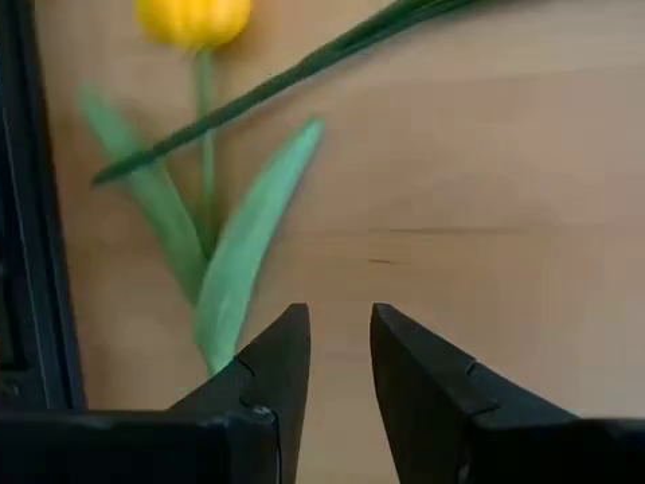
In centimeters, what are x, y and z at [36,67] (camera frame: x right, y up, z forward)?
(-10.3, 6.3, 14.8)

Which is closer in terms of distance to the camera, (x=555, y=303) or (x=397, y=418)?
(x=397, y=418)

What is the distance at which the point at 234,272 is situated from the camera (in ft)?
0.484

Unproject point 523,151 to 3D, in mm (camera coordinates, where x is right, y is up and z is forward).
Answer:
(58, 27, 133)

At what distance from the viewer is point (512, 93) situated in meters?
0.131

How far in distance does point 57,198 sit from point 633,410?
0.685 ft

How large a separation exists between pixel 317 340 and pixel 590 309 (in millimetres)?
85

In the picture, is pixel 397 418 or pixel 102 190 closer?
pixel 397 418

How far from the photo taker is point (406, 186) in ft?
0.458

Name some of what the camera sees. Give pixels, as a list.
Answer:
- yellow tulip (194,16)

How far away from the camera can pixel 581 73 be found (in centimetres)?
12.7

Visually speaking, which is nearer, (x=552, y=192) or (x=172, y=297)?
(x=552, y=192)

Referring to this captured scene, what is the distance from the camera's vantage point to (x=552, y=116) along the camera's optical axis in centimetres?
13.0

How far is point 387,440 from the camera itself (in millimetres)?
74

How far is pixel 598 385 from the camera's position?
0.141m

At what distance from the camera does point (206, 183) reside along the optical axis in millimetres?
151

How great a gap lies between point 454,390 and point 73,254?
0.155 metres

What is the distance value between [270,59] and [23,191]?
0.313 feet
